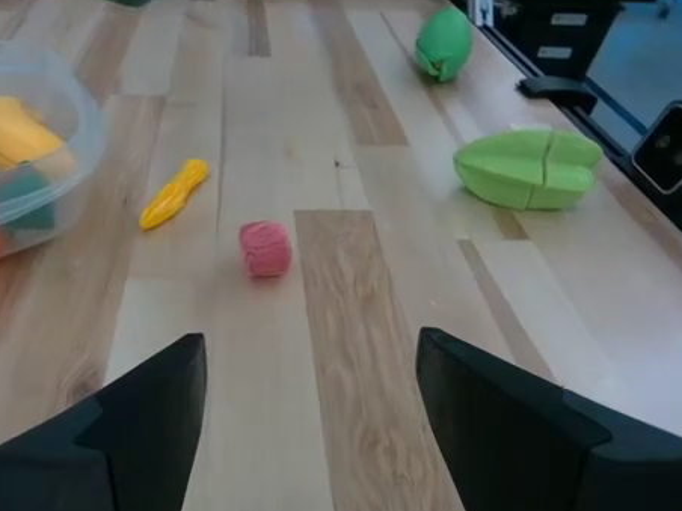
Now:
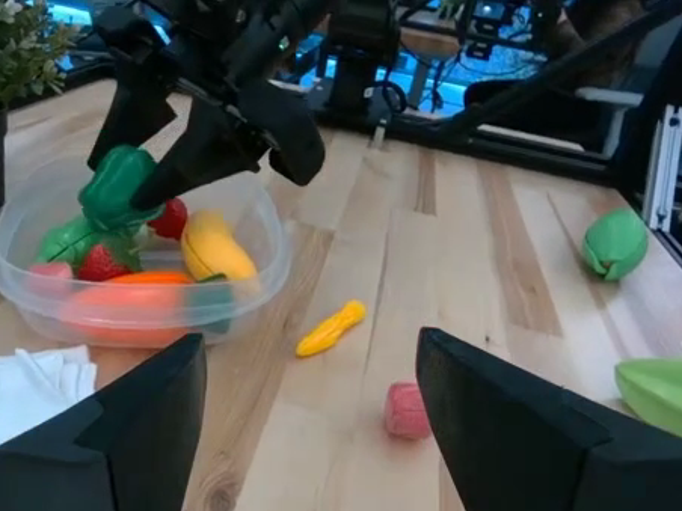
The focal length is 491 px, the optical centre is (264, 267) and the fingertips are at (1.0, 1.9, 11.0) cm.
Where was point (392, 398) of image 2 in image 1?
[242, 241]
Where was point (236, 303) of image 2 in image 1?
[51, 186]
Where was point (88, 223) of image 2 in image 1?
out of view
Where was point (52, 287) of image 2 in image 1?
out of view
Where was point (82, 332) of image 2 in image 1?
out of view
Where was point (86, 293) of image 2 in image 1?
out of view
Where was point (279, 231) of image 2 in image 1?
[80, 93]
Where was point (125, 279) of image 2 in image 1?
out of view
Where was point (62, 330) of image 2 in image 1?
out of view
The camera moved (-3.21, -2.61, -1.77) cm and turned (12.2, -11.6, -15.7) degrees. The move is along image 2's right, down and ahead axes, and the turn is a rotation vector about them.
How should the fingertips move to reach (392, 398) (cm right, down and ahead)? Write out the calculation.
Same point in image 1: (242, 241)
Lens distortion: small
Without the rotation = (242, 241) rotated by (-12.2, 11.6, 15.7) degrees = (335, 354)
Disparity in x = 335 - 392 = -57 px
Pixels from centre = 335 - 264 = 71 px
Depth = (focal length · move right - pixels from centre · move ahead) / disparity = (491 · (-3.21) - 71 · (-1.77)) / (-57) = (-1576.11 - (-125.67)) / (-57) = -1450.44 / (-57) = 25.4 cm
Right of the camera = (x - centre x) · depth / focal length = (392 - 264) · 25.4 / 491 = 6.6 cm
Down from the camera = (y - centre y) · depth / focal length = (398 - 267) · 25.4 / 491 = 6.8 cm
Offset = (right, down, depth) - fingertips = (6.6, 6.8, 25.4) - (1.0, 1.9, 11.0) = (5.6, 4.9, 14.4) cm
Between the fingers? no
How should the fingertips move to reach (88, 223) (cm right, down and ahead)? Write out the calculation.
Same point in image 1: out of view, so can't triangulate
Depth by eye ≈ 31.9 cm
Right of the camera = (x - centre x) · depth / focal length = (88 - 264) · 31.9 / 491 = -11.4 cm
Down from the camera = (y - centre y) · depth / focal length = (223 - 267) · 31.9 / 491 = -2.9 cm
Offset = (right, down, depth) - fingertips = (-11.4, -2.9, 31.9) - (1.0, 1.9, 11.0) = (-12.4, -4.8, 20.9) cm
Between the fingers? no
